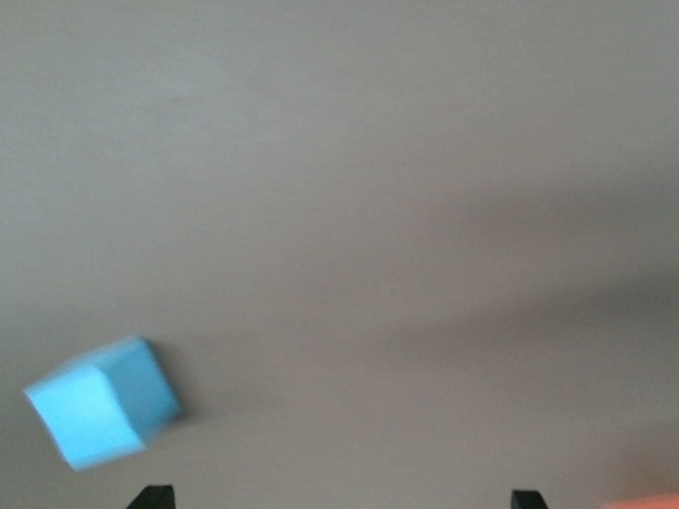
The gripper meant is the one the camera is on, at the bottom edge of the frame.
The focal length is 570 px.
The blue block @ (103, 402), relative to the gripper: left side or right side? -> Left
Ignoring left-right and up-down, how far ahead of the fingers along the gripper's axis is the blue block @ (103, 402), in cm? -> 22.5 cm
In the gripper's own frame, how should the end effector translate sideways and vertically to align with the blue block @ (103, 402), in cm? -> 18.1 cm to the left and 4.1 cm down
